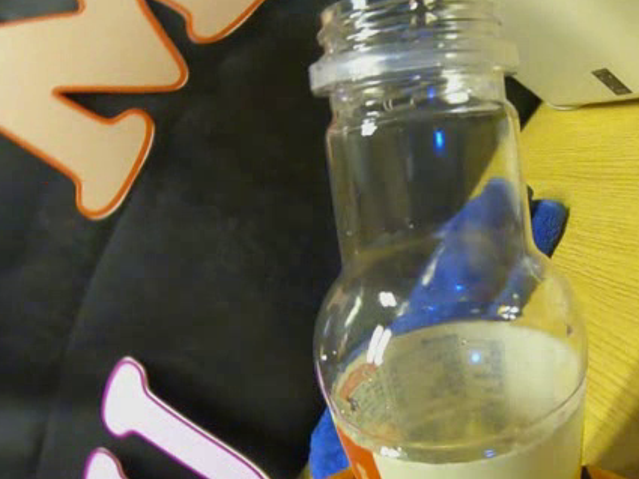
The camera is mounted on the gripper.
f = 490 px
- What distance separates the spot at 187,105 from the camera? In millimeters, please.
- Approximately 462 mm.
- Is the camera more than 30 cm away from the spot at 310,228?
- Yes.
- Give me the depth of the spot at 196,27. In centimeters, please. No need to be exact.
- It's roughly 45 cm from the lens.
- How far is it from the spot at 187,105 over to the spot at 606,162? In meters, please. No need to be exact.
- My estimate is 0.39 m.
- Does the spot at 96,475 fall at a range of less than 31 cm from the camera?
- No.
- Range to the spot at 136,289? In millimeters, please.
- Estimated at 489 mm.
